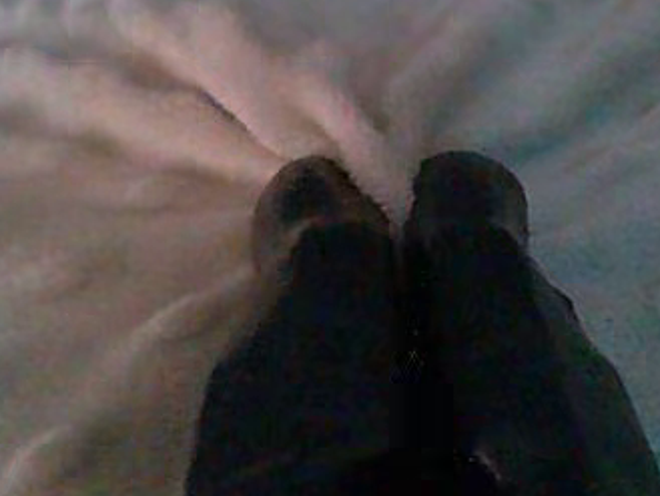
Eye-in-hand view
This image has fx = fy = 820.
**Question:** What is the depth value of pixel (528, 133)?
**Answer:** 111 millimeters

**Question:** Depth to pixel (57, 133), please.
**Answer:** 117 millimeters

**Question:** Tell me how far it is between pixel (402, 41) and pixel (654, 109).
**Answer:** 38 millimeters

**Question:** Estimate, in the real 3D scene, the distance from pixel (57, 133) to pixel (450, 374).
**Answer:** 76 millimeters

**Question:** How much more distant than pixel (450, 374) is pixel (654, 109)?
**Answer:** 50 millimeters

